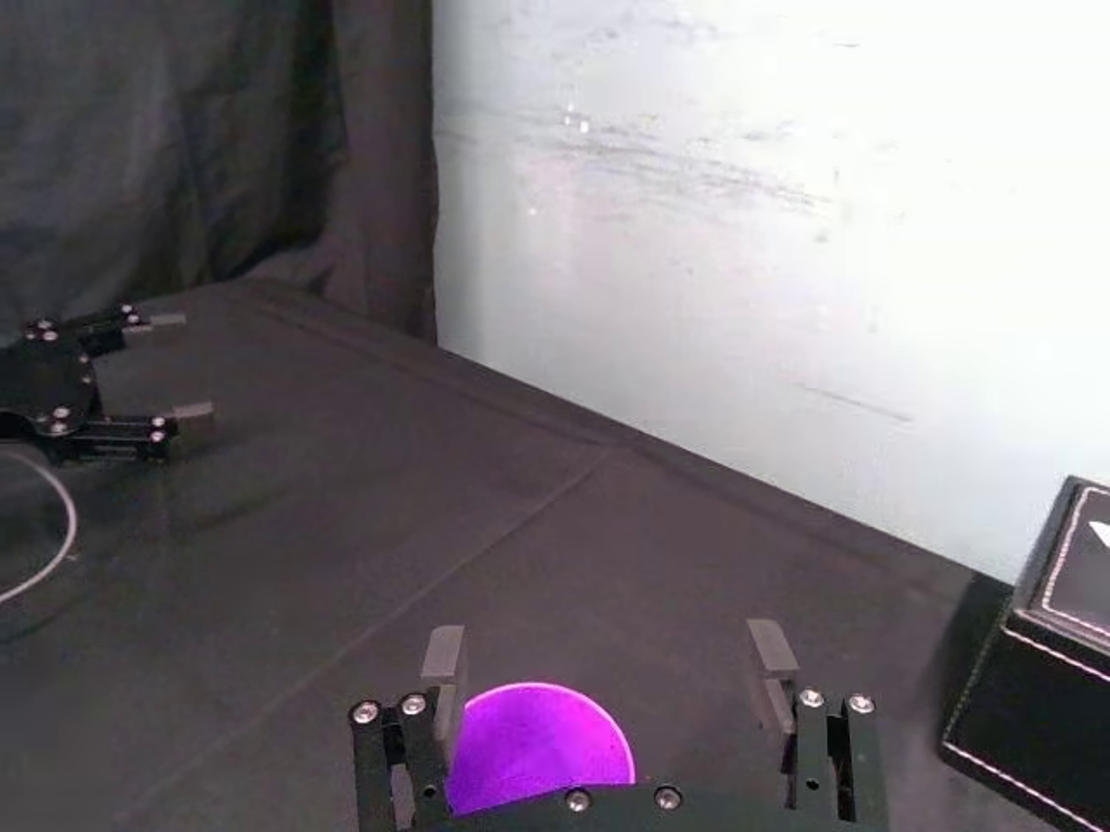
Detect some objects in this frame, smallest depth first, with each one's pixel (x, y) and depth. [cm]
- purple round object: [519, 741], 25.7 cm
- black leather box: [1031, 721], 27.4 cm

